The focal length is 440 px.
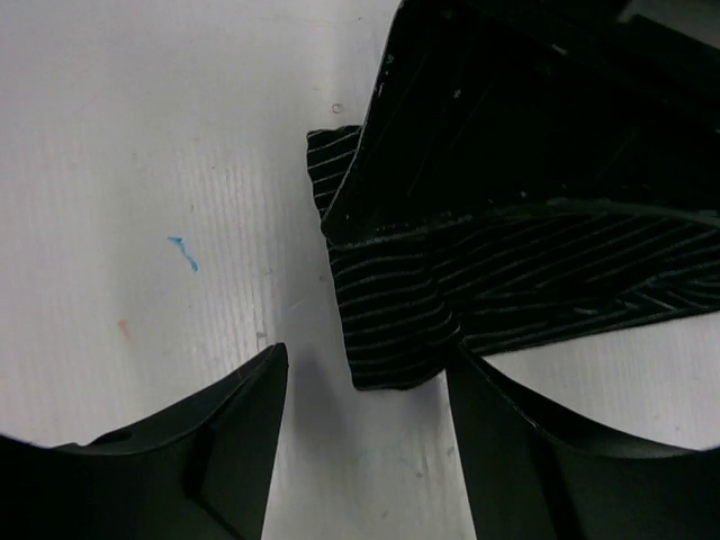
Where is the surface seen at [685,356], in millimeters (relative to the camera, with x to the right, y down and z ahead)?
(129, 32, 179)

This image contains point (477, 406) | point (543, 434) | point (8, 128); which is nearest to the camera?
point (543, 434)

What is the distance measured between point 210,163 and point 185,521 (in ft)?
0.44

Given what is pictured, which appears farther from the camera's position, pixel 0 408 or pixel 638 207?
pixel 0 408

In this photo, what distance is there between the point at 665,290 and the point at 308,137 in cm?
15.5

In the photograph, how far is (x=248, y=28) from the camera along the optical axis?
0.553ft

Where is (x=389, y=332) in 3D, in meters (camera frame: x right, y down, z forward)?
(0.008, 0.020, 0.163)

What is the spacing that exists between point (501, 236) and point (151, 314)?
0.14 m

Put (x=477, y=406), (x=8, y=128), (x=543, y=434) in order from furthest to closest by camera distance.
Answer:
(x=8, y=128), (x=477, y=406), (x=543, y=434)

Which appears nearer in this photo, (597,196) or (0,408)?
(597,196)

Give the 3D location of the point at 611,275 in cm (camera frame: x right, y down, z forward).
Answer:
(9.7, -0.1, 17.5)

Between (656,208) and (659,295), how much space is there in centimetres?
12.2

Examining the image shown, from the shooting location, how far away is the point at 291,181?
6.71 inches

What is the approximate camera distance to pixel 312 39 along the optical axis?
17.0 cm

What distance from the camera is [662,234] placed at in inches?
6.83

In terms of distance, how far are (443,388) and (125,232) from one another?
137 mm

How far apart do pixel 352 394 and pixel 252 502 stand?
0.07 metres

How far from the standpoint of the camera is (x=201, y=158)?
169mm

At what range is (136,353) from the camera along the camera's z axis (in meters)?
0.17

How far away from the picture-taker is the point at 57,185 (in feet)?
0.55

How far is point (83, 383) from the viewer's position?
0.552 ft

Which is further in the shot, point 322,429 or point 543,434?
point 322,429

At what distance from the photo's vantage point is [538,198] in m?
0.09
